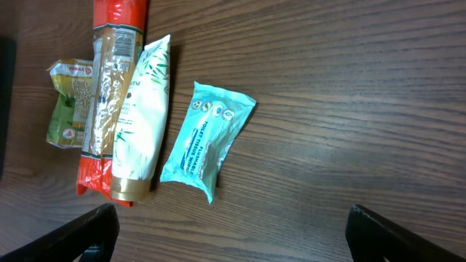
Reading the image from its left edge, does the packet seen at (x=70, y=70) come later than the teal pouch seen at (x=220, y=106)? no
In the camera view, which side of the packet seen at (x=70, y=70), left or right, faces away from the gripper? left
